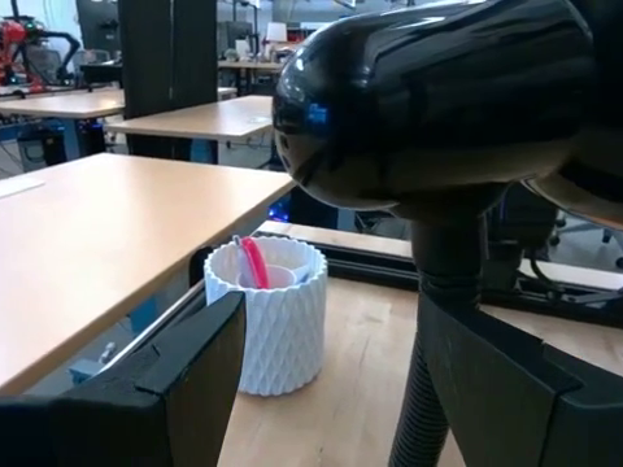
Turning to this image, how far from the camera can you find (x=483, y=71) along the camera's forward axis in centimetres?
8.3

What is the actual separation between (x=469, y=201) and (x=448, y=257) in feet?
0.050

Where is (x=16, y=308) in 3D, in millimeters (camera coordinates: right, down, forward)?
(-390, 99, 538)

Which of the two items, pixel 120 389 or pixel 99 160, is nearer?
pixel 120 389

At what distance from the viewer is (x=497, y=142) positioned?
0.087 meters

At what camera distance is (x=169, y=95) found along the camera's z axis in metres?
2.299

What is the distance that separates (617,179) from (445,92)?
0.140 ft

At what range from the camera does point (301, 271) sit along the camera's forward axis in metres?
0.418

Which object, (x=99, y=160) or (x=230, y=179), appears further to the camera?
(x=99, y=160)

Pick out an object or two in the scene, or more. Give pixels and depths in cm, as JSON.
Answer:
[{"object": "cup", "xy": [269, 318], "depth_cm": 35.5}]

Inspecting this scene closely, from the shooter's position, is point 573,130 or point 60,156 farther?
point 60,156

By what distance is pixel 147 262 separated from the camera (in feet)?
2.192

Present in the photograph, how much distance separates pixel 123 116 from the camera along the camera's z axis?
6.816ft

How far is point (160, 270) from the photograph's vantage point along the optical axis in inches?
25.50

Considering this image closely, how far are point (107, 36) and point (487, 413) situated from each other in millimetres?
3918

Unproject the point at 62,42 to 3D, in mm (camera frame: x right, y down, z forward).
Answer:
(-1977, -1522, 3266)

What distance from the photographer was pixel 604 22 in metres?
0.081

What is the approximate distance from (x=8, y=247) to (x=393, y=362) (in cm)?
66.9
